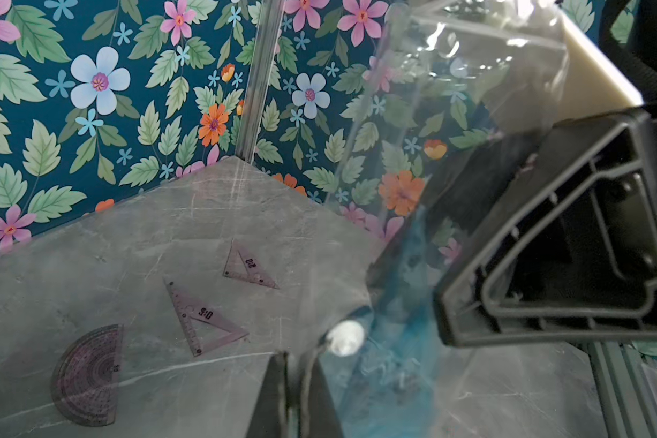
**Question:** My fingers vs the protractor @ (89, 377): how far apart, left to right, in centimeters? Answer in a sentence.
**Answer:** The side-to-side move that centers the gripper on the protractor @ (89, 377) is 20.5 centimeters left.

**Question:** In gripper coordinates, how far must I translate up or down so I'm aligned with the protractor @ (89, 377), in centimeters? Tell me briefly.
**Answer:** Move the gripper 24.0 centimeters down.

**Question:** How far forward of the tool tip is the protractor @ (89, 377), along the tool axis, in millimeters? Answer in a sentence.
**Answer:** Along where the gripper points, the separation between its tips and the protractor @ (89, 377) is 162 millimeters.

